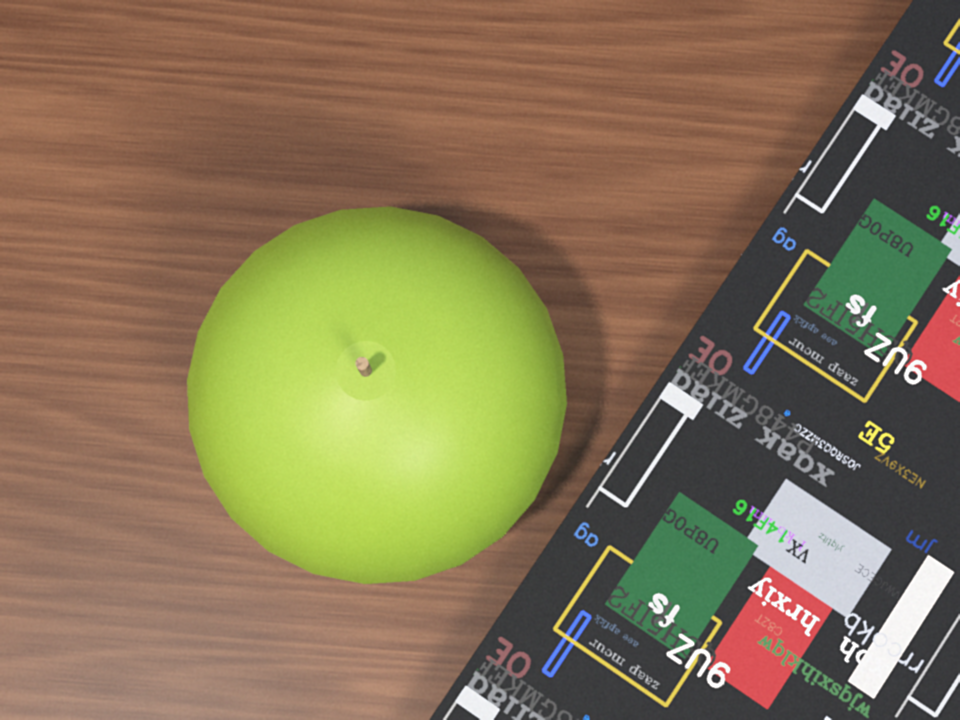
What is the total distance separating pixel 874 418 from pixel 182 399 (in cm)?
16.6

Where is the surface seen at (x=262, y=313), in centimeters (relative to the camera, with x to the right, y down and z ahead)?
(-4.4, -0.9, 32.8)

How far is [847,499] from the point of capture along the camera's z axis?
1.252 feet

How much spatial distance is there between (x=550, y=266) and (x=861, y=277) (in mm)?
75

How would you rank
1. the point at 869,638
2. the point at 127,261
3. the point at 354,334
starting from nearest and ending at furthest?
1. the point at 354,334
2. the point at 869,638
3. the point at 127,261

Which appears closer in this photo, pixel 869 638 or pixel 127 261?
pixel 869 638

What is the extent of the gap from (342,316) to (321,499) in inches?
1.44

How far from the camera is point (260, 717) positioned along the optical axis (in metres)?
0.39

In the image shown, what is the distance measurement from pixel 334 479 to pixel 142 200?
0.12 meters

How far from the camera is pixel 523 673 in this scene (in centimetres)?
37.6

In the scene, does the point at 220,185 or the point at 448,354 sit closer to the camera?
the point at 448,354

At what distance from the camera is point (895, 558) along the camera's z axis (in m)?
0.38

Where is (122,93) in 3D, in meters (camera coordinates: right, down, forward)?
(-0.089, -0.067, 0.407)

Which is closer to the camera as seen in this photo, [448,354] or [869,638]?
[448,354]

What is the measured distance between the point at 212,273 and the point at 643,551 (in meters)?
0.12

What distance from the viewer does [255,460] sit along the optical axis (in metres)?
0.33

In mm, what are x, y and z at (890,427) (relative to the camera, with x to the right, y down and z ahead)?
(97, 16, 384)

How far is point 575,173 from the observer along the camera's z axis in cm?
40.4

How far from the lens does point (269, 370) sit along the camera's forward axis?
0.32m

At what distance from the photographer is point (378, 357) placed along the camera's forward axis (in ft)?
1.05

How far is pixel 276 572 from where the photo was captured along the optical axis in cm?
39.0

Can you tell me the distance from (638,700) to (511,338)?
0.10 metres

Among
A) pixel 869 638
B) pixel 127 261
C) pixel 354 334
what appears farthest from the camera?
pixel 127 261
